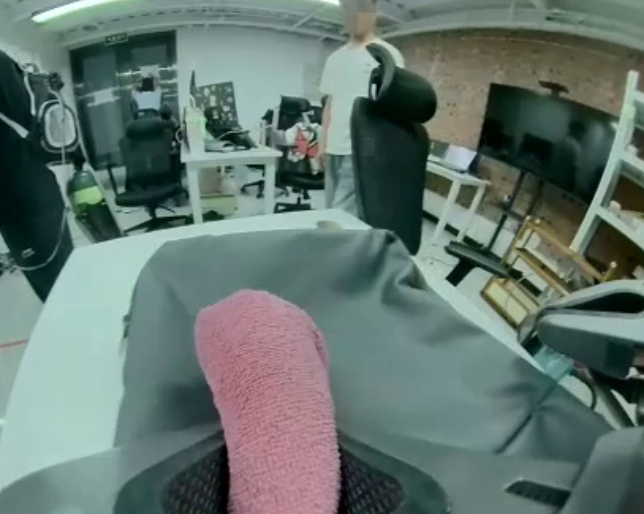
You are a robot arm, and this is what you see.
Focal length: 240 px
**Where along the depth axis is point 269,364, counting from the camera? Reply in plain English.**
Seen from the camera, point 269,364 lies at a depth of 7.3 cm.

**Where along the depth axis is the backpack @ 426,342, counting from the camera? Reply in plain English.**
Seen from the camera, the backpack @ 426,342 lies at a depth of 20.3 cm.

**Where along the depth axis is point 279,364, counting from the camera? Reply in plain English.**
Seen from the camera, point 279,364 lies at a depth of 7.4 cm.

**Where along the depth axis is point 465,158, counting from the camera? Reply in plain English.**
Seen from the camera, point 465,158 lies at a depth of 251.1 cm.

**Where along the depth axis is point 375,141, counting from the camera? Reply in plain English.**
Seen from the camera, point 375,141 lies at a depth of 53.9 cm.

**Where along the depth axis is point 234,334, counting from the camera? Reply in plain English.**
Seen from the camera, point 234,334 lies at a depth of 7.9 cm.

